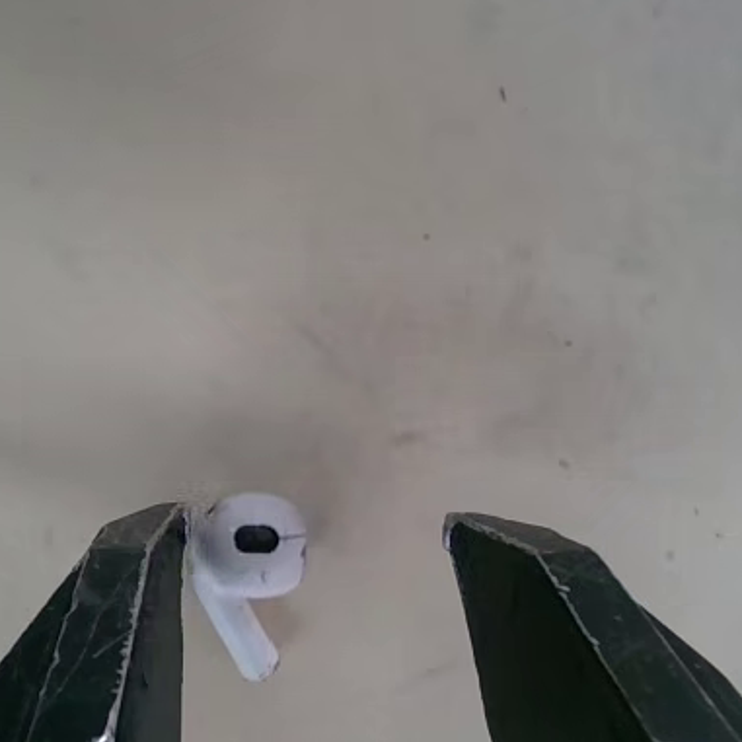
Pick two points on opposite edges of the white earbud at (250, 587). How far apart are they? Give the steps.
Actual span ≈ 1.5 cm
Edge pixels: (195, 587), (295, 587)
Span in the image = 295 − 195 = 100 px
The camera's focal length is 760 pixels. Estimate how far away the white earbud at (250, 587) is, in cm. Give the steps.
Depth = focal length × actual span ÷ span in the image = 760 × 1.5 ÷ 100 = 11.4 cm
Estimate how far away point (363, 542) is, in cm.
11.6
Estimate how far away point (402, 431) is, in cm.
11.2
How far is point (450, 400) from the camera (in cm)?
11.1
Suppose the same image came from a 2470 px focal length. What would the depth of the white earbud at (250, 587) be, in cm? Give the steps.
Depth = focal length × actual span ÷ span in the image = 2470 × 1.5 ÷ 100 = 37.0 cm
